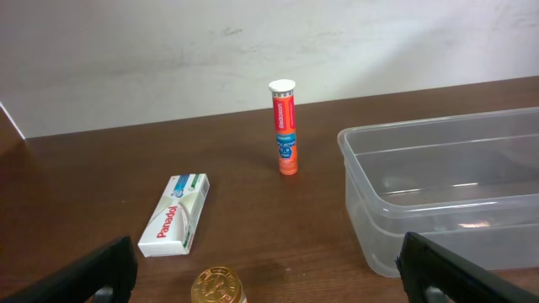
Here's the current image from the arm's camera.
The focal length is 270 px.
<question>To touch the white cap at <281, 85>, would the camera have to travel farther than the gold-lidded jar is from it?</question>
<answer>yes</answer>
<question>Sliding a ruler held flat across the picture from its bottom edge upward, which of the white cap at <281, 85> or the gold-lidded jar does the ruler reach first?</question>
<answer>the gold-lidded jar</answer>
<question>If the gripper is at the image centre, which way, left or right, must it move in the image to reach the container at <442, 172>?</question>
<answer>right</answer>
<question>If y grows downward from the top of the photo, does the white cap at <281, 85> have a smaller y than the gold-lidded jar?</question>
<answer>yes</answer>
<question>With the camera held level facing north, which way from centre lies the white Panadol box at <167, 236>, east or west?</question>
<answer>west</answer>
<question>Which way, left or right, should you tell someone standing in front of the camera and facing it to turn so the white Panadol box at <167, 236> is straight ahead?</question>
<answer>right</answer>
